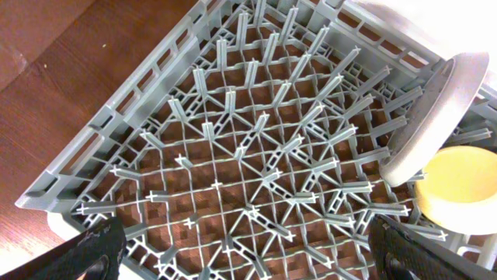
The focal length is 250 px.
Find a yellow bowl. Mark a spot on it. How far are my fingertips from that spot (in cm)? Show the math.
Where the fingertips would meet: pixel (246, 229), depth ≈ 9.5 cm
Yellow bowl: pixel (456, 191), depth ≈ 31.6 cm
Forward = object depth - fingertip depth = 31.6 - 9.5 = 22.1 cm
Right of the fingertips ≈ 26.4 cm
Down from the fingertips ≈ 3.1 cm
Distance = √(forward² + right² + down²) = √(22.1² + 26.4² + 3.1²) = 34.6 cm
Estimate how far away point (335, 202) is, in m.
0.389
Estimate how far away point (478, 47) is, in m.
0.398
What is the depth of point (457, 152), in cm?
34.2
